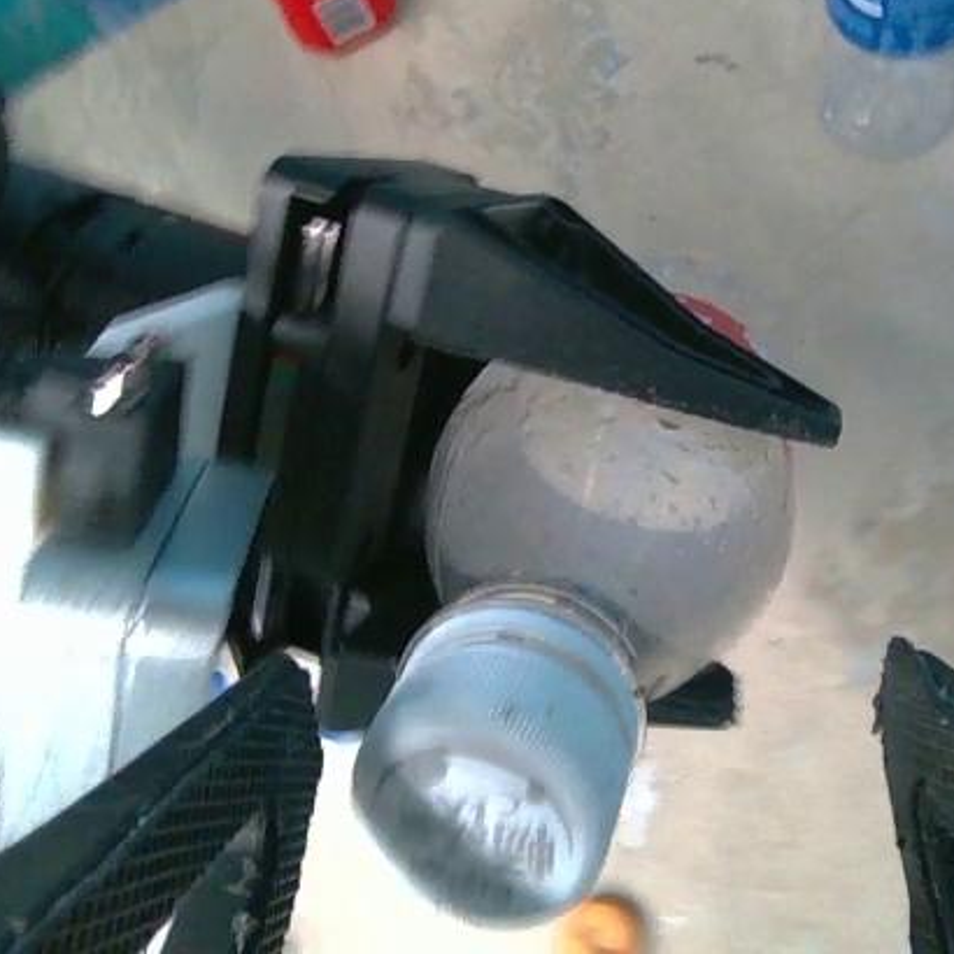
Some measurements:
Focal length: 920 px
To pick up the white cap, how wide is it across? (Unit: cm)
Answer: approx. 2.9 cm
